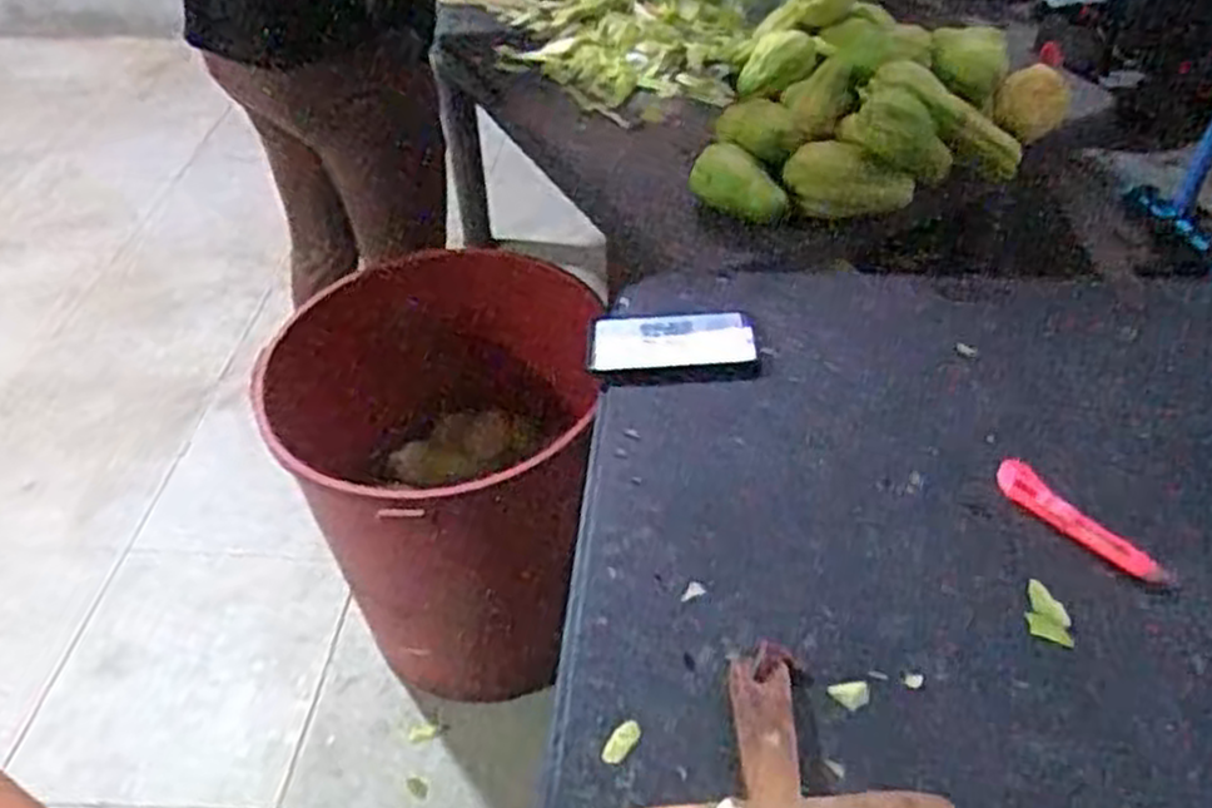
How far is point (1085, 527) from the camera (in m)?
0.782
